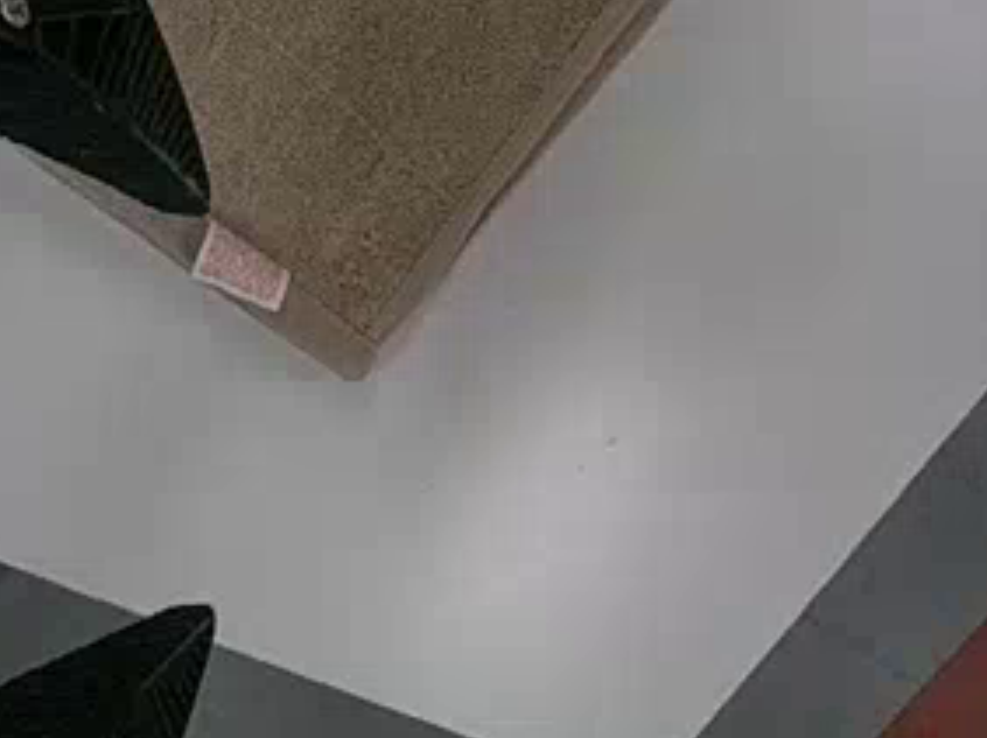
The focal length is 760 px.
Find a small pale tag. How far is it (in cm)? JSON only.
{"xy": [239, 264], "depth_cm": 22.8}
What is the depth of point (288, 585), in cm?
30.6
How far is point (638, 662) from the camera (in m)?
0.38
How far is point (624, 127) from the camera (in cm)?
28.3
